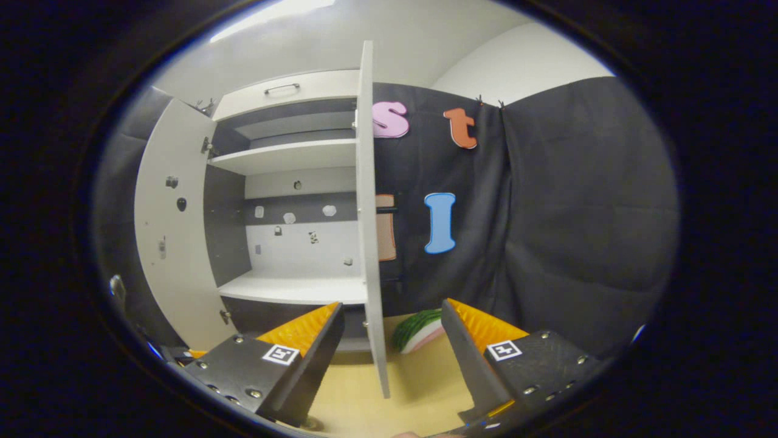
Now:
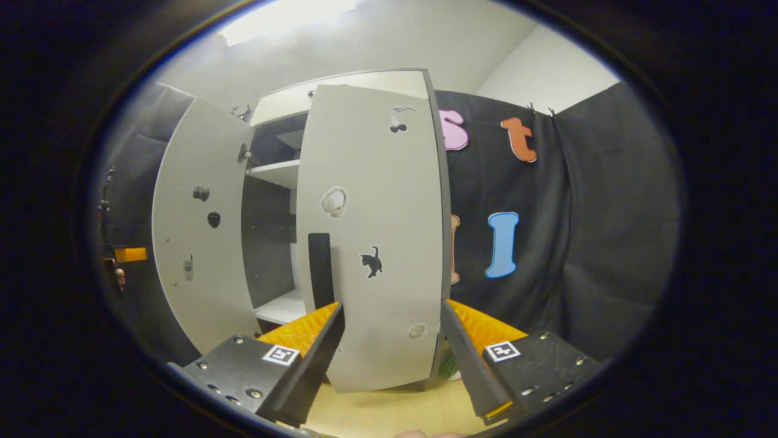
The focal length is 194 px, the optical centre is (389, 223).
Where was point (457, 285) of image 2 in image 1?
[396, 259]
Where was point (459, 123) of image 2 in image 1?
[402, 113]
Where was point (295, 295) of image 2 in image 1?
[253, 274]
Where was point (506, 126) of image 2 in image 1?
[448, 116]
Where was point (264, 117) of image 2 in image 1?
[225, 113]
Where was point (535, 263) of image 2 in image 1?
[474, 240]
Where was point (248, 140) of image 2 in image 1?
[211, 133]
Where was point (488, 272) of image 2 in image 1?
[428, 248]
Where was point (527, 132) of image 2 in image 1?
[470, 122]
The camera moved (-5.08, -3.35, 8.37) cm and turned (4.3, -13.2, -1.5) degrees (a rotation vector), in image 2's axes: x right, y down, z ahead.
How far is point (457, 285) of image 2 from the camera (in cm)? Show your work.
In image 1: (396, 259)
Lens distortion: too large to triangulate
Depth: about 73.9 cm
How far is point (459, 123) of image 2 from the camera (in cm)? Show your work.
In image 1: (402, 113)
Lens distortion: too large to triangulate
Depth: about 71.5 cm
